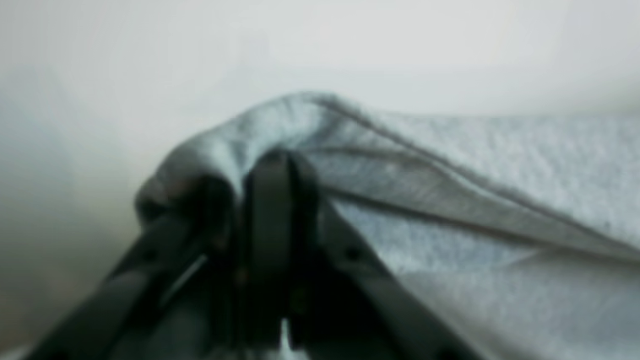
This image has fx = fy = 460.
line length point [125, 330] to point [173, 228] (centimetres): 3.2
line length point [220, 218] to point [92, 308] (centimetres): 3.5
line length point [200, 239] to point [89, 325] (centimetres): 3.1
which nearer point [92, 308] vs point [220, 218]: point [92, 308]
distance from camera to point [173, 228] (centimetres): 9.4
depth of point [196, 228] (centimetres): 9.4
